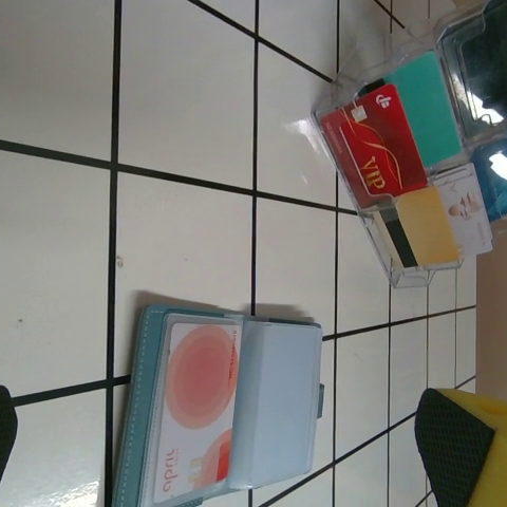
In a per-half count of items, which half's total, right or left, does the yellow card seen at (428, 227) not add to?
left
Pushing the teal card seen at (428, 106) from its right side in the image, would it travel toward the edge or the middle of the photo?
the middle
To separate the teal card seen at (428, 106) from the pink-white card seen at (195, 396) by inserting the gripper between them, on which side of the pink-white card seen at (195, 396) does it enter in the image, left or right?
right
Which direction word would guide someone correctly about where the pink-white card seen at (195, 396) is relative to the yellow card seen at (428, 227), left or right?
left
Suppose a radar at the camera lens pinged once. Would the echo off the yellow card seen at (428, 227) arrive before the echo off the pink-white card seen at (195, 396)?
no
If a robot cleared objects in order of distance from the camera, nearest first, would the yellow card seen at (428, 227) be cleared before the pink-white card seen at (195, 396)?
no
